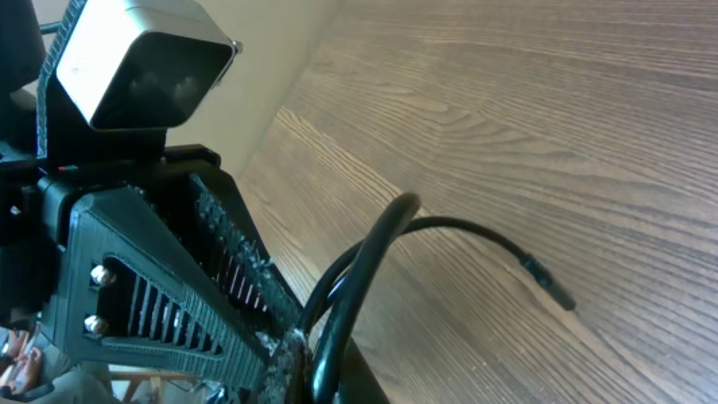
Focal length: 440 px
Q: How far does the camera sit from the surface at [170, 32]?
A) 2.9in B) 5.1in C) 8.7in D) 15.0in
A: B
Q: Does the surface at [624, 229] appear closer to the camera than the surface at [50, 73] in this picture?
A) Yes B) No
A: B
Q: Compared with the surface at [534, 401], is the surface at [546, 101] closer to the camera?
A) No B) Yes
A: A
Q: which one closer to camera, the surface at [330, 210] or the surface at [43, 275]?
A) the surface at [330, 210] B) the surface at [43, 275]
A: B
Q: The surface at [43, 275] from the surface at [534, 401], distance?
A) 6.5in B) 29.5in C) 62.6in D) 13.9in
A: D
